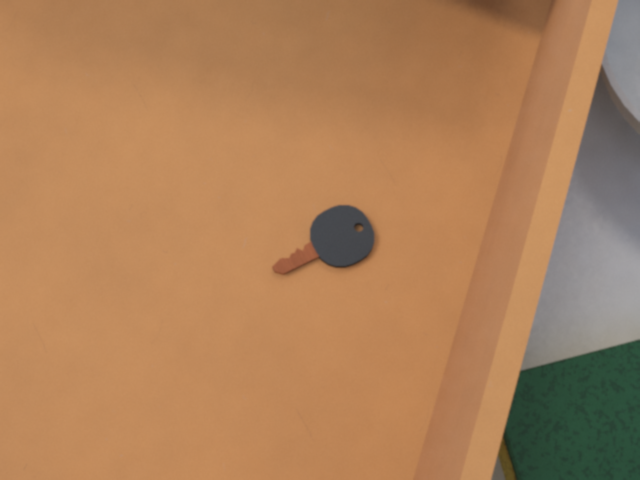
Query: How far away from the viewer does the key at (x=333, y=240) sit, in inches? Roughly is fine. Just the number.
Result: 17
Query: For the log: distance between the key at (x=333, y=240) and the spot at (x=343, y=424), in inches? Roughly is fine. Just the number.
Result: 3
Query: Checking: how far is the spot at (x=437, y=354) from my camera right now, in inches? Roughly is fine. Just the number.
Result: 17
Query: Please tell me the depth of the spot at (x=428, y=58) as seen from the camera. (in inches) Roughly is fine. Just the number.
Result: 18
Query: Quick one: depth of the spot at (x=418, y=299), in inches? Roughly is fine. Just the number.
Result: 17
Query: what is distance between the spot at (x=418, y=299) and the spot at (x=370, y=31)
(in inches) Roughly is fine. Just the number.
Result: 5
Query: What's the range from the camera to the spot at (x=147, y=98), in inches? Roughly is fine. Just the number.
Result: 18
